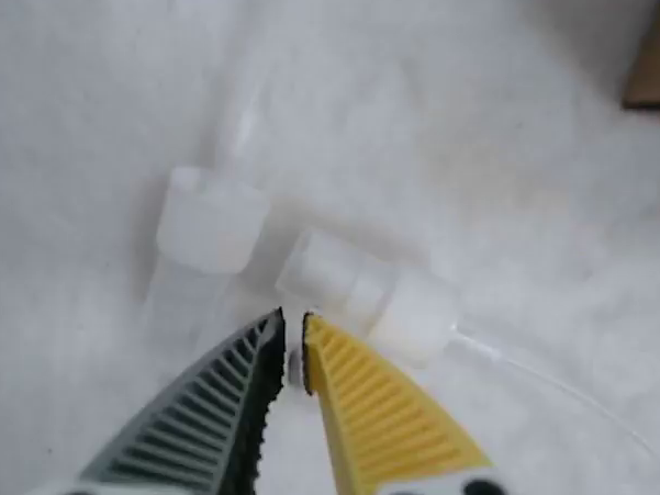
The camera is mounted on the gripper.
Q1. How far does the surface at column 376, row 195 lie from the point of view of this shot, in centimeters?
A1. Roughly 13.5 cm from the viewpoint.

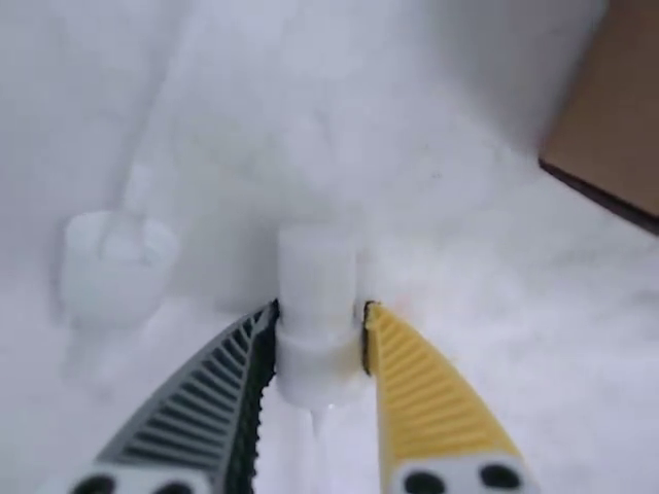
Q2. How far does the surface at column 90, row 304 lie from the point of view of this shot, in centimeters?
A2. Roughly 13.7 cm from the viewpoint.

